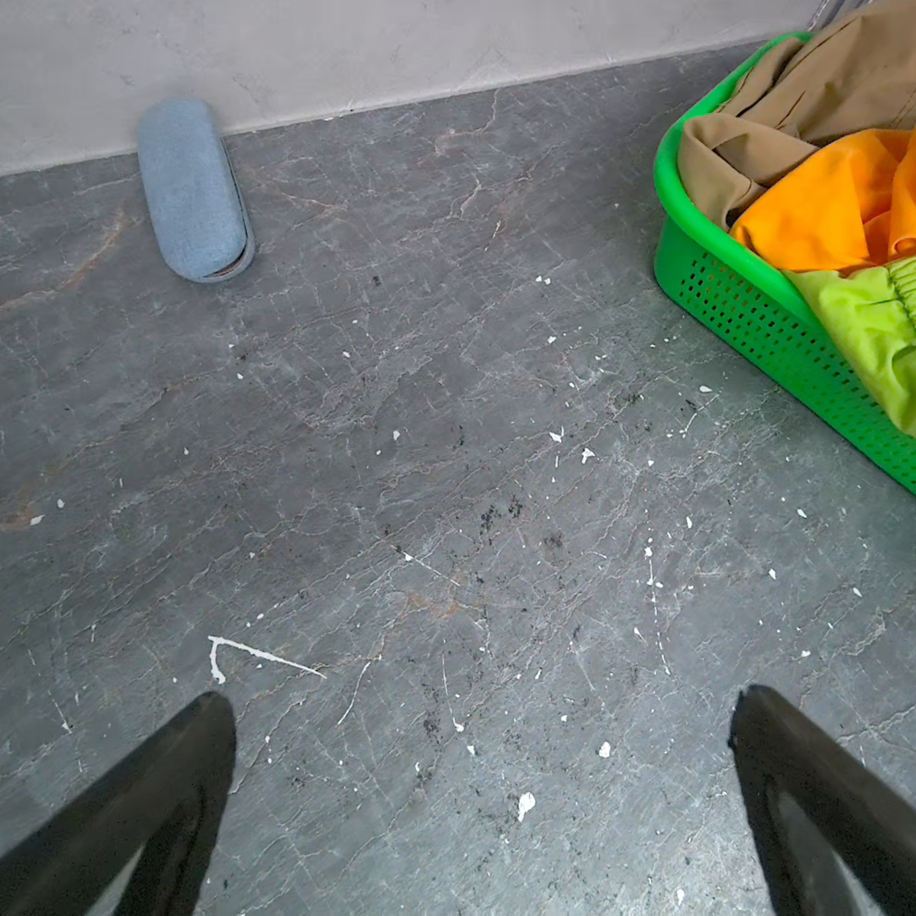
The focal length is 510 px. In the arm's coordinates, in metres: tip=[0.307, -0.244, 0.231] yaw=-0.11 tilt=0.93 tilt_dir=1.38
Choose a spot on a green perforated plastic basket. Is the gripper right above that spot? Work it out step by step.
Green perforated plastic basket: pixel (728, 288)
Where the gripper would land: (441, 716)
Gap right in the picture ≈ 0.191 m
Gap up in the picture ≈ 0.249 m
Picture right, in the arm's axes = (cos(yaw), sin(yaw)) = (cos(-0.11), sin(-0.11)) = (0.994, -0.110)
Picture up, in the arm's axes = (-sin(yaw), cos(yaw)) = (0.110, 0.994)
Move = gap right · picture right + gap up · picture up = 0.191 · (0.994, -0.110) + 0.249 · (0.110, 0.994) = (0.217, 0.226) m
Goal = tip + move = (0.307, -0.244) + (0.217, 0.226) = (0.524, -0.018) m
Length of the move = √(0.217² + 0.226²) = 0.313 m
Lined up (within 0.02 m)? 0.313 ≥ 0.02, so no
